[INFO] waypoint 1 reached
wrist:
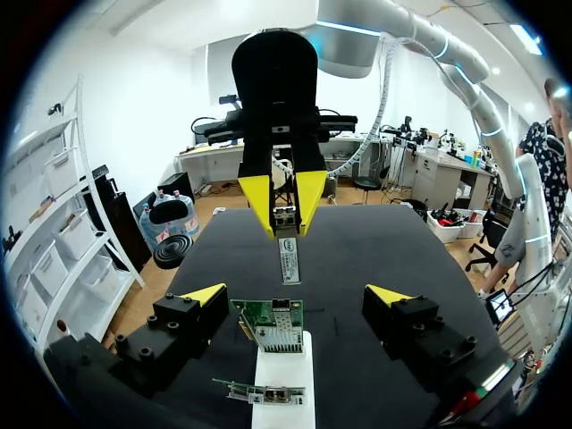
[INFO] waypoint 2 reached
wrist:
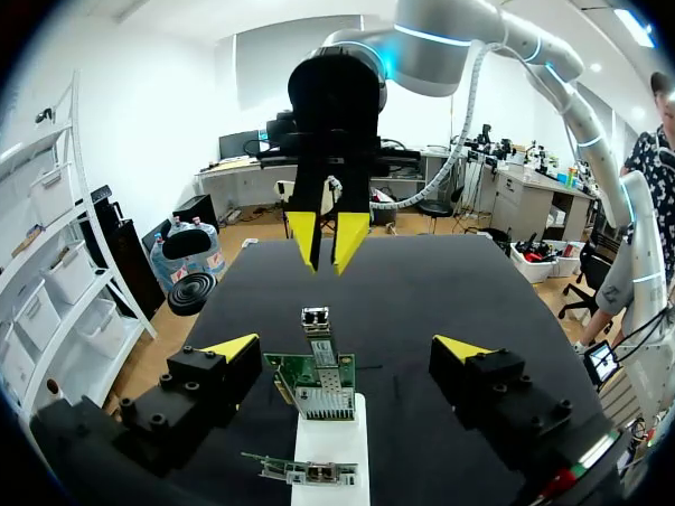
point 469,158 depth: 7 feet
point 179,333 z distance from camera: 4 feet
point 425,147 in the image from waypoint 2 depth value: 8 feet
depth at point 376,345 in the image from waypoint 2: 1 foot
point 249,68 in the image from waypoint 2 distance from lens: 7 feet
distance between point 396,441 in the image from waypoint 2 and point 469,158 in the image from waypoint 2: 8 feet
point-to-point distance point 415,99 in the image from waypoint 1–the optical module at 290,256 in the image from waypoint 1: 11 feet
